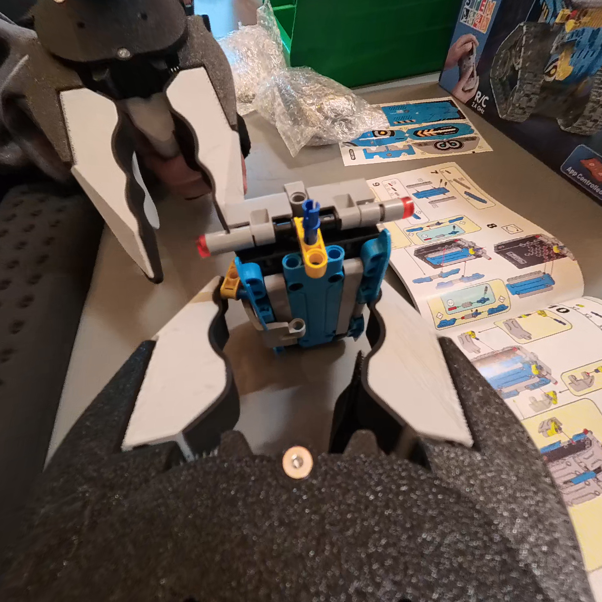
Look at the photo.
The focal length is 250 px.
The depth at point (x=424, y=282) is 0.188 m.
The distance between the lens and point (x=229, y=406) is 0.072 m.
For point (x=513, y=409) versus point (x=462, y=190), closer to the camera is point (x=513, y=409).
The distance of point (x=462, y=190) from point (x=435, y=41) is about 0.272 m.
For point (x=435, y=41) versus point (x=26, y=412), the deeper object is point (x=435, y=41).
